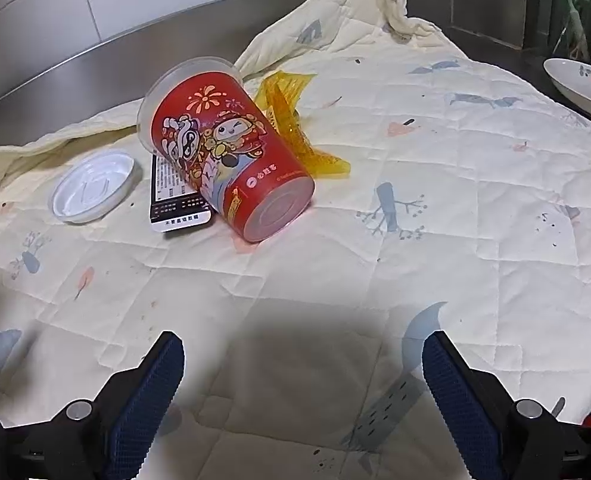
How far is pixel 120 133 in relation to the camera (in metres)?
0.380

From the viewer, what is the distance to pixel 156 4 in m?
0.370

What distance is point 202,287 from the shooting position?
22.1 centimetres

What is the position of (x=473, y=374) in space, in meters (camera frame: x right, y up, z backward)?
(0.047, -0.036, -0.085)

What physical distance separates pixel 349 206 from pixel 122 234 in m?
0.175

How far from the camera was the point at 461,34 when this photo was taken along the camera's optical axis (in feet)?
1.864

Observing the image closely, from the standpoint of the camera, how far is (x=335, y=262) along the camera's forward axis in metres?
0.220

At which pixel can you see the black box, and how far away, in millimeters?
(177, 202), 249 millimeters

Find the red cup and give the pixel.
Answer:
(226, 145)

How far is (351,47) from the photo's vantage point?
0.487 m

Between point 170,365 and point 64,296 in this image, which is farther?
point 64,296

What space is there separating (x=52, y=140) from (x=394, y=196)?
0.357m

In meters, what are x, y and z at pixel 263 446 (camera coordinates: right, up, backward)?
(-0.015, -0.096, -0.151)

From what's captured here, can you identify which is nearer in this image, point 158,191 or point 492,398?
point 492,398

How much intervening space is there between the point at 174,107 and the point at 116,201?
0.118 metres

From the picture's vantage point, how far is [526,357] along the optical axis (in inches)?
6.22

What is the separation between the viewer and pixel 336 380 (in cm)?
17.0
